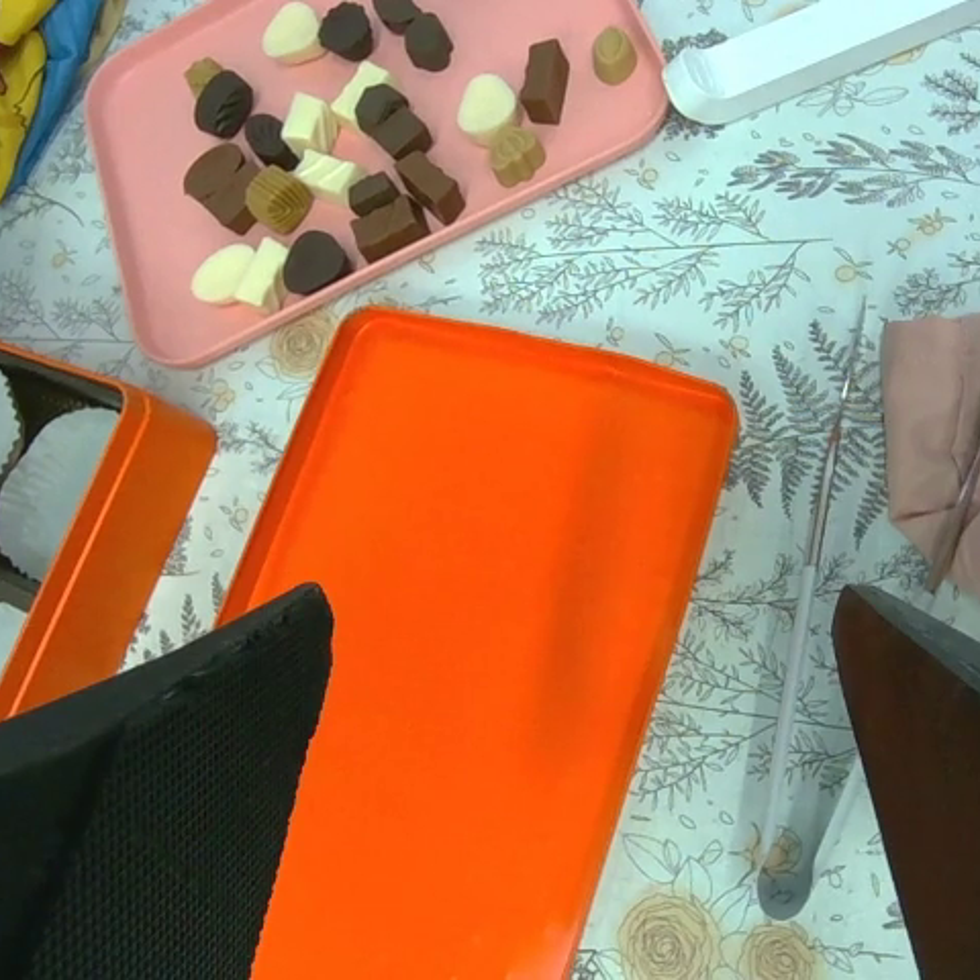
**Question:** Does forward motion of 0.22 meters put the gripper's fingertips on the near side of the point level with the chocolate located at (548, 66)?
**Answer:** Yes

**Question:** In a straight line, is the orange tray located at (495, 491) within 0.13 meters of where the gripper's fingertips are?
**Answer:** No

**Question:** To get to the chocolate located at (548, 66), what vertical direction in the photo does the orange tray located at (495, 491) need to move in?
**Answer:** Up

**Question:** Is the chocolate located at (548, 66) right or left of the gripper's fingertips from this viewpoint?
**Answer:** Left

